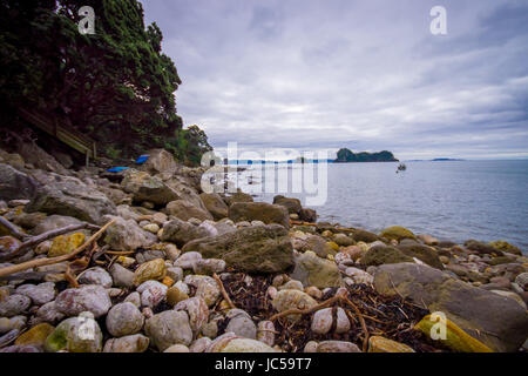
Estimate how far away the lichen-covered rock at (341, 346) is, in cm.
141.7
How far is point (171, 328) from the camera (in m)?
1.451
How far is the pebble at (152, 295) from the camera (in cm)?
181.0
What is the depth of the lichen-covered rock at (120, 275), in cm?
194.5
